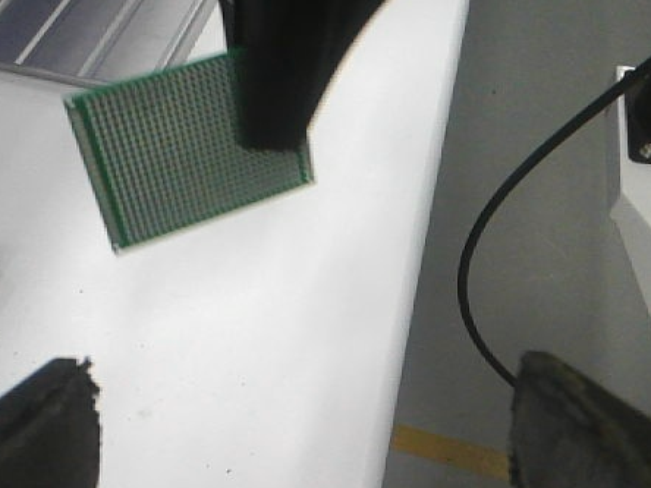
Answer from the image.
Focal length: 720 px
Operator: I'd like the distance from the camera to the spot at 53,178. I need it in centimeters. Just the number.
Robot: 41
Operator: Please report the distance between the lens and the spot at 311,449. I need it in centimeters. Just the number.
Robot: 33
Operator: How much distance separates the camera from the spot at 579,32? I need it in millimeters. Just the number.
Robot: 1567
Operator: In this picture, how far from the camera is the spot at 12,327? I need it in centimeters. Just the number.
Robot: 36
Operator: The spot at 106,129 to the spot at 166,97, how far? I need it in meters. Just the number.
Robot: 0.02
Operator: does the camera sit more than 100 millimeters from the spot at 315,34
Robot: yes
